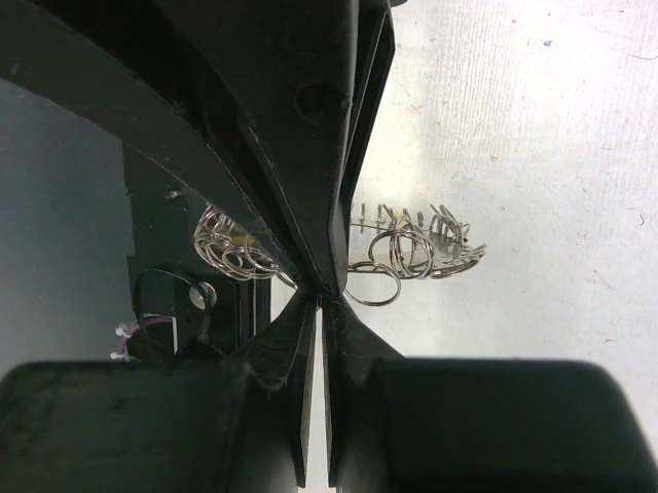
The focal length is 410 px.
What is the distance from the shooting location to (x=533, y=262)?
1.155ft

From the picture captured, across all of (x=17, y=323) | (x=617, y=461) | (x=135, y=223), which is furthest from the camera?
(x=17, y=323)

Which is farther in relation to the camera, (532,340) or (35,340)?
(35,340)

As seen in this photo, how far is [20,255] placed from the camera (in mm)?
463

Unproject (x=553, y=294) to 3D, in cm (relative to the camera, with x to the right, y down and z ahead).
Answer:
(20.0, 4.4, 35.5)

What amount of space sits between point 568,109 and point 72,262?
0.51 metres

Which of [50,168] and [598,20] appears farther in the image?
[50,168]

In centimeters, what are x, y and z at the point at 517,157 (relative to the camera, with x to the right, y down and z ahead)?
(15.9, -7.3, 33.5)

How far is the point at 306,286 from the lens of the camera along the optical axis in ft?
0.41

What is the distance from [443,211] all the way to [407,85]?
0.364ft

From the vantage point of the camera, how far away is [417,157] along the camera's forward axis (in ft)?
1.15

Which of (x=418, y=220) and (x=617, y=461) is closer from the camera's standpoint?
(x=617, y=461)

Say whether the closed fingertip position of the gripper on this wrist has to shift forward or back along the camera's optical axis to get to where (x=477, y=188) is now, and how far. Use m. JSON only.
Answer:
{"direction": "forward", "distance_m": 0.197}

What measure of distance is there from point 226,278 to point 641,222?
14.61 inches

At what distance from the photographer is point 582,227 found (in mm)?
338

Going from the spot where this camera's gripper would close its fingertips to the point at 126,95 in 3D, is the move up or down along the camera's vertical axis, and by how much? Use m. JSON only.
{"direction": "up", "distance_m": 0.040}

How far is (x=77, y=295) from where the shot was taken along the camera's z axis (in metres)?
0.46

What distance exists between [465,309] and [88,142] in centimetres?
40.8

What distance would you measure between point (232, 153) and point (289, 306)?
0.183ft

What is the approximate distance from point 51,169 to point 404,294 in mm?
390

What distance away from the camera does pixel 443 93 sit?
334mm

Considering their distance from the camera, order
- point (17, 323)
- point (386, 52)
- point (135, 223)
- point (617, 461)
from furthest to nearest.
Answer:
point (17, 323) > point (135, 223) > point (386, 52) > point (617, 461)

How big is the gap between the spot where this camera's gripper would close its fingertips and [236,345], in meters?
0.29

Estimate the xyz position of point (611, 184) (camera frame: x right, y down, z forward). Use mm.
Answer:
(231, -49, 325)

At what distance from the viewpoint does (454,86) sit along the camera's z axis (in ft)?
1.09

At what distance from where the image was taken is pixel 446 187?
0.35 m

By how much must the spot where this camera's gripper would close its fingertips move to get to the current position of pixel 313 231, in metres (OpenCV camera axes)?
(0.000, -0.022, -0.053)
